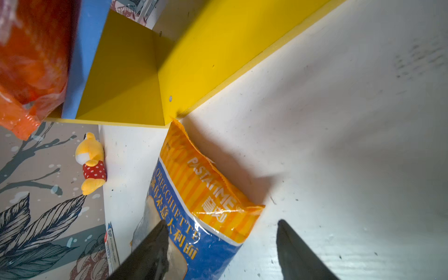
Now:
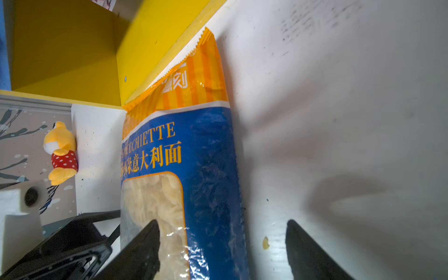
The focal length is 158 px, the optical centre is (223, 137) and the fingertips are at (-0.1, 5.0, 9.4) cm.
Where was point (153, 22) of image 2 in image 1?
[209, 45]
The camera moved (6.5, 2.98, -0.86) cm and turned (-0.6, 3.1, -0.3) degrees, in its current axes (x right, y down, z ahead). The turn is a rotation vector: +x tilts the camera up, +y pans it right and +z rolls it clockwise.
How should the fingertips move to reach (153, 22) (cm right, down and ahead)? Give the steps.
Same point in image 1: (209, 45)
Lens distortion: small
Corrected for the turn = (209, 45) rotated by (0.6, -3.1, 0.3) degrees = (201, 42)
Parallax in x = 201 - 153 = 48 px
Pixels from centre = 201 - 223 = -22 px
Depth = (focal length * move right - pixels from centre * move ahead) / parallax = (158 * 6.5 - (-22) * (-0.86)) / 48 = (1027 - 18.92) / 48 = 1008.08 / 48 = 21.0 cm
Right of the camera ≈ -9.3 cm
Down from the camera ≈ -14.3 cm
From the fingertips = (right, down, depth) - fingertips = (-9.3, -14.3, 21.0) - (-0.1, 5.0, 9.4) = (-9.2, -19.3, 11.6) cm
Between the fingers? no
